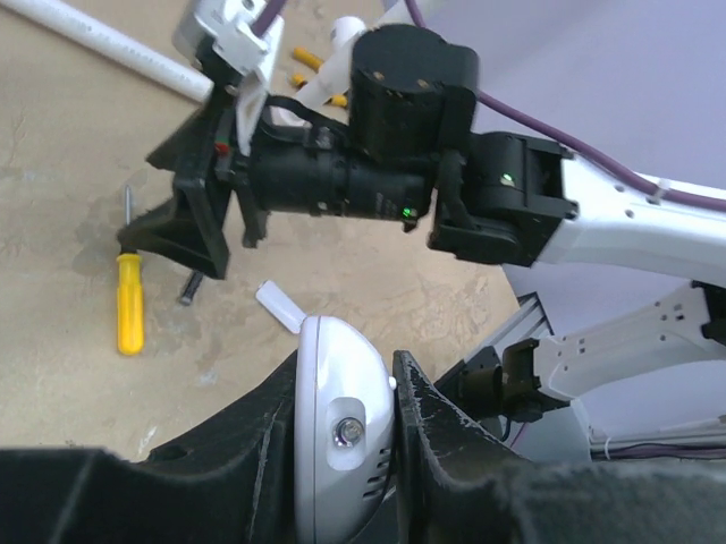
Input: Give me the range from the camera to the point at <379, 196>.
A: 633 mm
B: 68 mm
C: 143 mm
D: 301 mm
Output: D
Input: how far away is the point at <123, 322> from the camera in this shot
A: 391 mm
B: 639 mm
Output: A
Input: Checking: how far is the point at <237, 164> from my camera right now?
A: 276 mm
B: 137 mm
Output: A
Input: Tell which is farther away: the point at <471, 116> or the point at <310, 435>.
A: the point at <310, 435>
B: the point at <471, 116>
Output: B
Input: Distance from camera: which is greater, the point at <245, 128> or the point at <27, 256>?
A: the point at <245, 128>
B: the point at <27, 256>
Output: B
